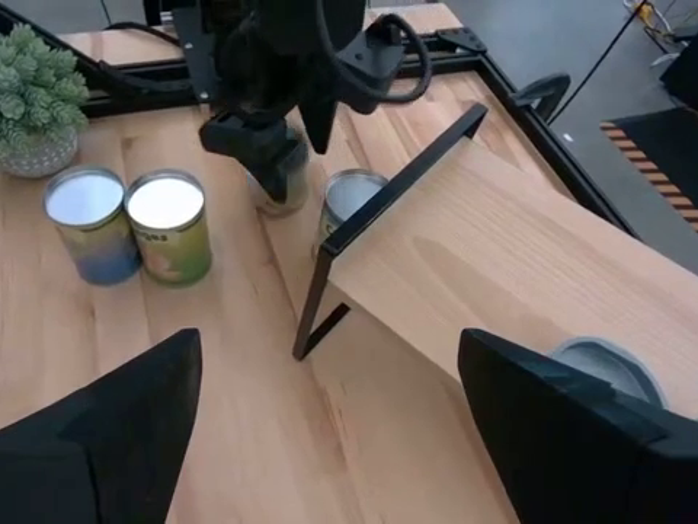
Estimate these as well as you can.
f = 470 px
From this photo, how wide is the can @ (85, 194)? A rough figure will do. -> 5 cm
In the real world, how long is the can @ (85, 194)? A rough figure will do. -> 11 cm
